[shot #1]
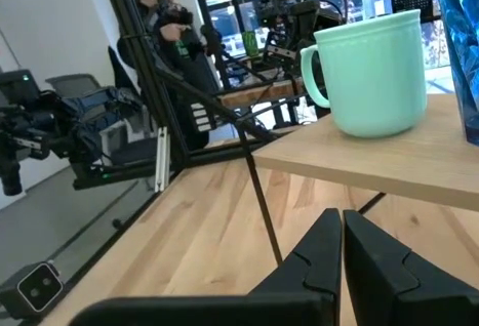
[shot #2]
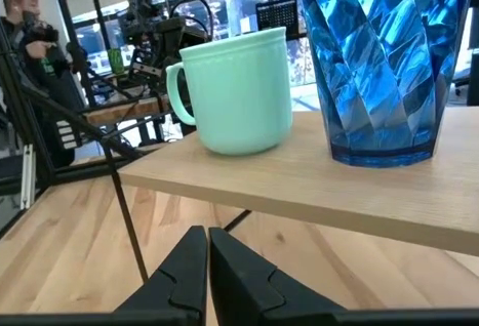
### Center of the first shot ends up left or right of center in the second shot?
left

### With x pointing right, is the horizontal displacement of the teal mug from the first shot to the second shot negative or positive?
negative

